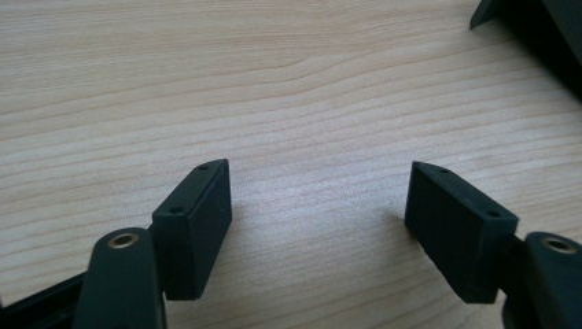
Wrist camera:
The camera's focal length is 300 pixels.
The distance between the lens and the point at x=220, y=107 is 135 mm.
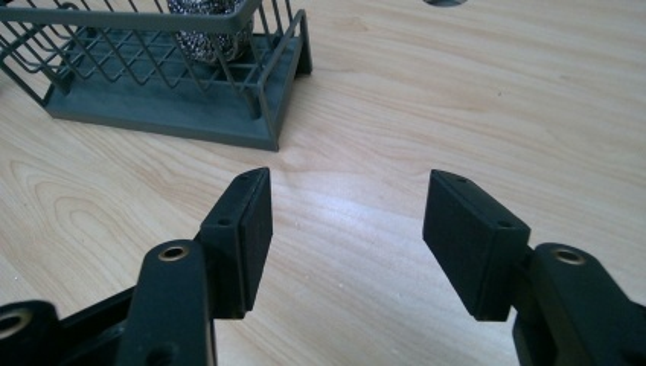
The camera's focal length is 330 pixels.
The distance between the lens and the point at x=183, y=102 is 264 mm.
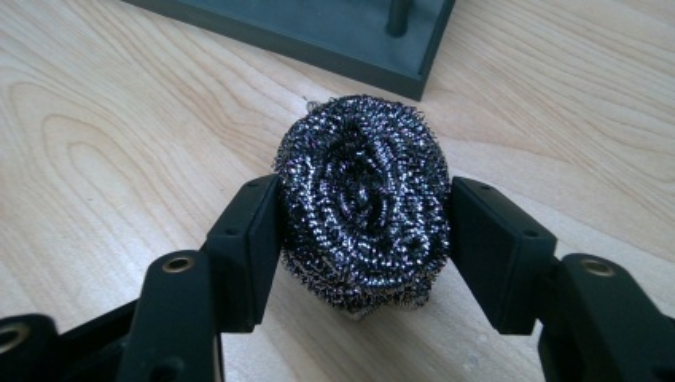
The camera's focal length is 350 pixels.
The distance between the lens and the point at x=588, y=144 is 143 mm.
